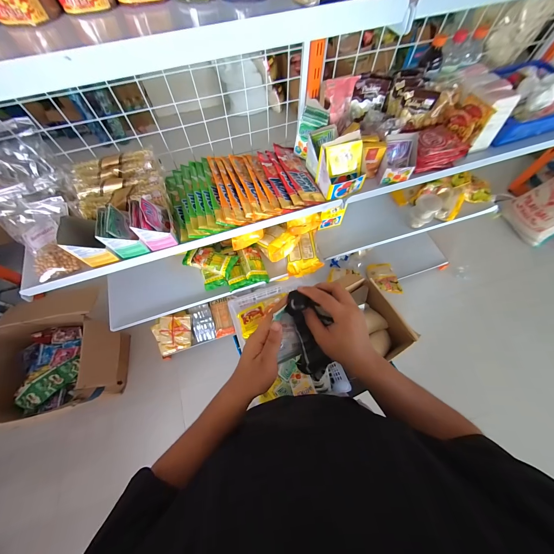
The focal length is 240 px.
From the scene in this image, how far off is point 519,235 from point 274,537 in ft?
7.288

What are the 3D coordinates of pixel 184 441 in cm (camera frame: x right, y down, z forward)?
(-12.7, 22.7, 33.4)

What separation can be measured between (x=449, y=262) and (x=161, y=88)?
5.474ft

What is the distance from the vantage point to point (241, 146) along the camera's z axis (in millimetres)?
770

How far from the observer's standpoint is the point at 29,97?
519mm

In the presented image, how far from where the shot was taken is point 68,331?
48.97 inches

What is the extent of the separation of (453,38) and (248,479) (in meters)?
1.134

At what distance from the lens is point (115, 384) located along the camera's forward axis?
3.868 feet

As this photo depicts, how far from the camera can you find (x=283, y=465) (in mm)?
359

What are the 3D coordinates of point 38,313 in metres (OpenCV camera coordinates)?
(-1.148, 0.177, 1.164)

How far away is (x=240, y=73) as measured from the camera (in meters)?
0.606

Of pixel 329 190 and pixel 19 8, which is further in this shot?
pixel 329 190

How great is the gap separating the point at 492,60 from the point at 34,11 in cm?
126.1

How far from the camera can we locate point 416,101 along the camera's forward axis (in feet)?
2.245

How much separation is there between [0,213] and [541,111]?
150.3 cm

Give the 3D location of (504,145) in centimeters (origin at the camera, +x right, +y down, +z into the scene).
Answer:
(74.6, -43.2, 79.4)

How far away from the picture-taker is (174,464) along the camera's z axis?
0.316 m

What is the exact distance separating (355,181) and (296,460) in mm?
643

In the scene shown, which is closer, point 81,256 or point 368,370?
point 368,370

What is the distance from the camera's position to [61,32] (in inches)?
14.12

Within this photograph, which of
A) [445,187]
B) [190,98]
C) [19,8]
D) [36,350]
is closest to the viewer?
[19,8]

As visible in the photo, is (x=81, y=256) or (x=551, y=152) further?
(x=551, y=152)

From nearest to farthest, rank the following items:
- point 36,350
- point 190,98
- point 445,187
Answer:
point 190,98
point 445,187
point 36,350
